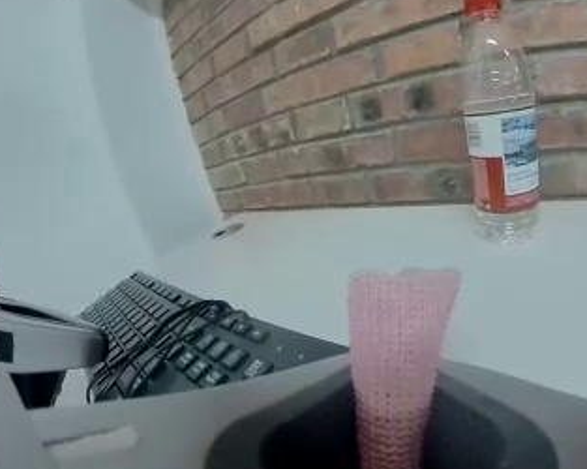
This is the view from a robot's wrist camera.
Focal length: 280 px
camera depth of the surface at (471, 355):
5 inches
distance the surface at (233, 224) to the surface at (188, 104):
13 inches
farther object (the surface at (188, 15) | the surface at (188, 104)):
The surface at (188, 104)
